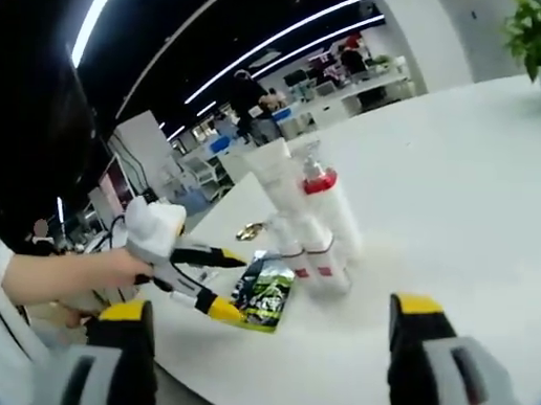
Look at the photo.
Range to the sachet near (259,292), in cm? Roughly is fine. 32 centimeters.
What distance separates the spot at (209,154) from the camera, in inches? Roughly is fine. 132 inches.
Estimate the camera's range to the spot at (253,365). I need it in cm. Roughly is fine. 21 centimeters.
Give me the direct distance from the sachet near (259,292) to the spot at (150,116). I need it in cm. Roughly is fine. 527 centimeters.
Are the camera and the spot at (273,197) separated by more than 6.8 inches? Yes.
